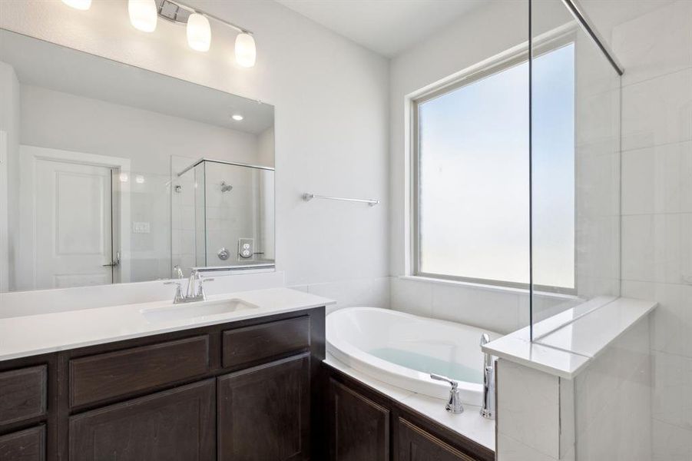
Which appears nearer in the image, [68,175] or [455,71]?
[68,175]

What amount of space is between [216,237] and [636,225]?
6.92 ft

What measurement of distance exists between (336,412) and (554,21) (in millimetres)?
1773

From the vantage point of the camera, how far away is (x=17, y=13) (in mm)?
1380

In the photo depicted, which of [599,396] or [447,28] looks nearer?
[599,396]

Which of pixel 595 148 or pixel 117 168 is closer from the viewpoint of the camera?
pixel 595 148

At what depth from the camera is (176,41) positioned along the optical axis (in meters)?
1.75

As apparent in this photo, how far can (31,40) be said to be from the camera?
1.41 metres

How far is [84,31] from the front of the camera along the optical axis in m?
1.51

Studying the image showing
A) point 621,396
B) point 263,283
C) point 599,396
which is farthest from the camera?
point 263,283

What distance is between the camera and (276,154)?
2109 mm

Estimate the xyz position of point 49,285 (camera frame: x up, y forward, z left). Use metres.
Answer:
(-0.24, 1.43, 1.30)

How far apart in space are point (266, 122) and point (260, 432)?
171 centimetres

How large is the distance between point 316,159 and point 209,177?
0.75 meters

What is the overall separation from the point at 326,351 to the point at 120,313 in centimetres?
100

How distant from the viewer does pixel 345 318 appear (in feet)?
7.49

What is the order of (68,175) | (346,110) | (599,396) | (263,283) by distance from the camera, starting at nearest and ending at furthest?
(599,396) → (68,175) → (263,283) → (346,110)

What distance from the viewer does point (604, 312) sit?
1.26m

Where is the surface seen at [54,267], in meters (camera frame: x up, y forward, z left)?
(-0.16, 1.43, 1.29)

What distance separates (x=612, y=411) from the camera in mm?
1120

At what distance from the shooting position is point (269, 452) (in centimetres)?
147

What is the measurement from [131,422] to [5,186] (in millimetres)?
1082

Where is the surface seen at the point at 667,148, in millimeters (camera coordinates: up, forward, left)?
(355, 1411, -1398)
